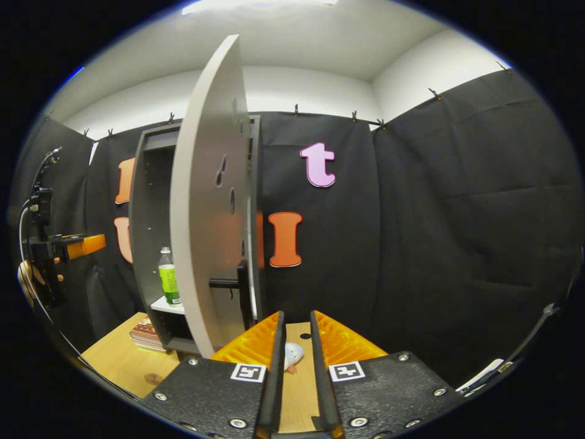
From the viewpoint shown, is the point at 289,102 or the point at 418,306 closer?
the point at 418,306

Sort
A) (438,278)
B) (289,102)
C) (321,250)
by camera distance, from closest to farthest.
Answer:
(438,278) < (321,250) < (289,102)

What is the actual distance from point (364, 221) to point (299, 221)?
0.460 ft

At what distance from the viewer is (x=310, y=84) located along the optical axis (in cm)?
55.7

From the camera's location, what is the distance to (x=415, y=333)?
0.268 meters

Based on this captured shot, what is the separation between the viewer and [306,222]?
38.3 cm

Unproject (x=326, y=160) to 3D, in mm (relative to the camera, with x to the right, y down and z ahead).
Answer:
(72, -140, 387)

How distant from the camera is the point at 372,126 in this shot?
0.422 m

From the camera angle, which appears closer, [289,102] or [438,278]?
[438,278]

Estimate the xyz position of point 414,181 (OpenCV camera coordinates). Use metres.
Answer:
(0.237, -0.086, 0.319)

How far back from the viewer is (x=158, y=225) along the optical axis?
0.220m

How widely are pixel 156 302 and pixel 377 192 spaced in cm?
46.2

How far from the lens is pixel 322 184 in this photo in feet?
1.262

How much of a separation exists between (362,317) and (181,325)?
1.281 ft

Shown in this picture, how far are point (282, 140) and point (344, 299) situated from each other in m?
0.411

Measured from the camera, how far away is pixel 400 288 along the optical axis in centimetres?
34.2

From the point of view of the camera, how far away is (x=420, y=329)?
10.31 inches

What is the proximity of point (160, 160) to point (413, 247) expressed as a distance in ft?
1.497

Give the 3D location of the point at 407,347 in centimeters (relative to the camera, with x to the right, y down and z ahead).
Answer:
(24.7, 31.1, 27.5)

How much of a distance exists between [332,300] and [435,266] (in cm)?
23.1

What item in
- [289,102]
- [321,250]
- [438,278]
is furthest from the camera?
[289,102]

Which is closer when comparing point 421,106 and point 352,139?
point 421,106

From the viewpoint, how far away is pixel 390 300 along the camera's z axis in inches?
14.25
